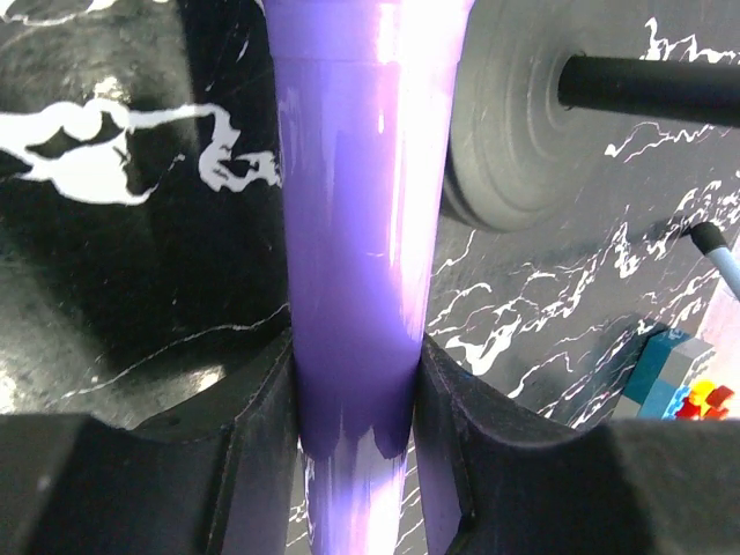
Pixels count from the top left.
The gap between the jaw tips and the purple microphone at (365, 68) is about 9.3cm.
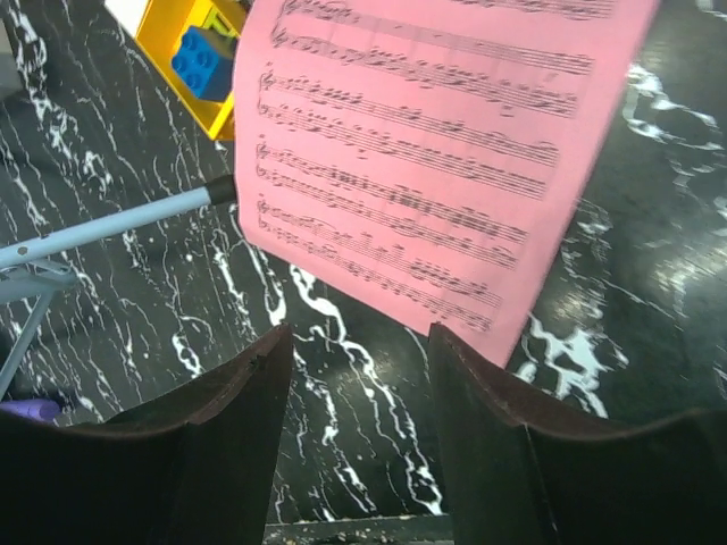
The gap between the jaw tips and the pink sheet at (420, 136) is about 14.5cm.
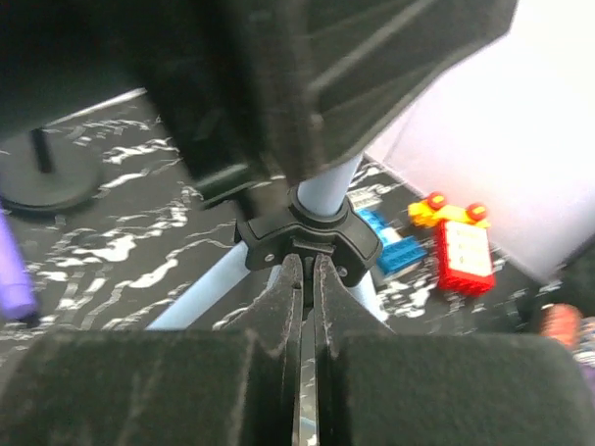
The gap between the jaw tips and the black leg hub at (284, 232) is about 2.0cm.
